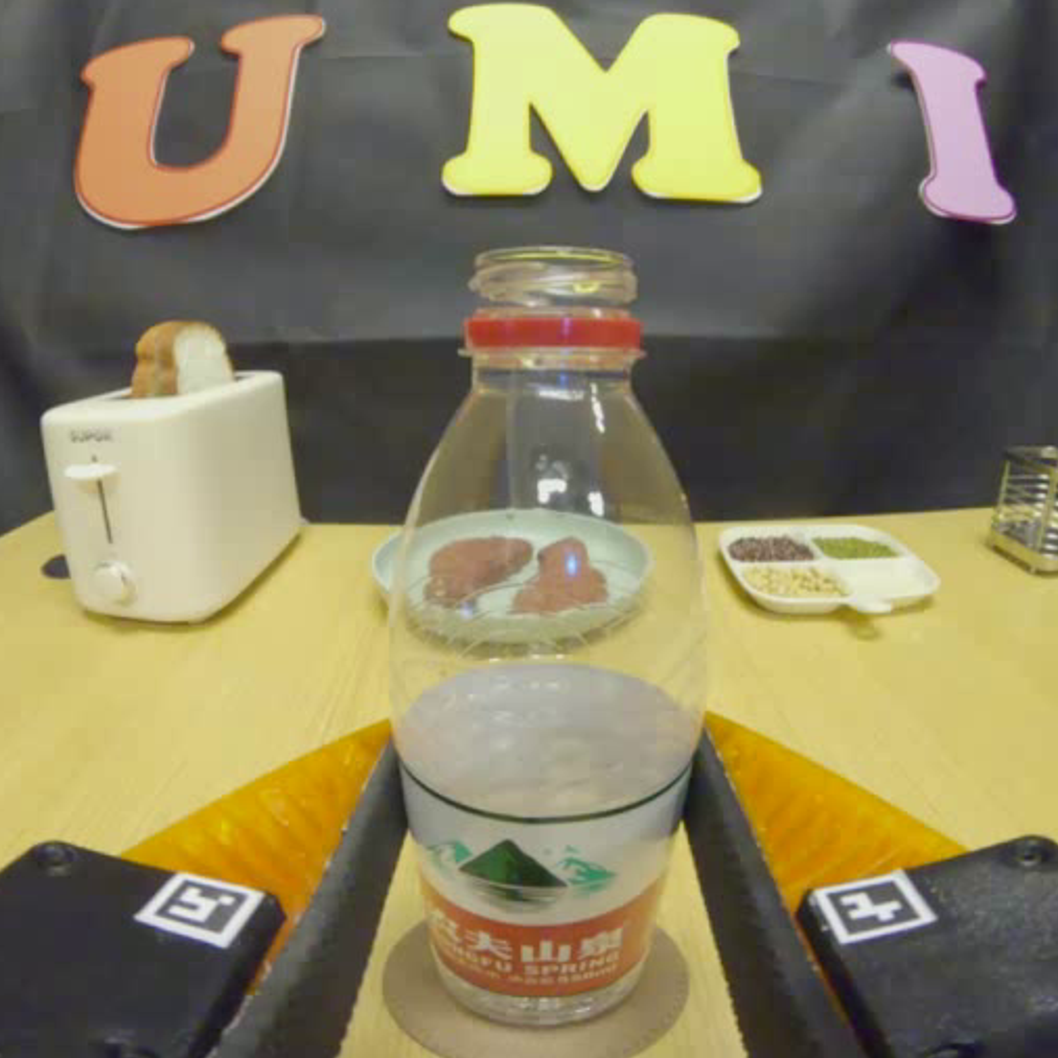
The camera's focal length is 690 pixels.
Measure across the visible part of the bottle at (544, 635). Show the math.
Physical size ≈ 5.3 cm
Edge pixels: (389, 635), (703, 635)
Size in pixels = 703 − 389 = 314 px
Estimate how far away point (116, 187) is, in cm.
59.1
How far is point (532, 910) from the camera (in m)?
0.102
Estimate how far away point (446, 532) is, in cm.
10.8
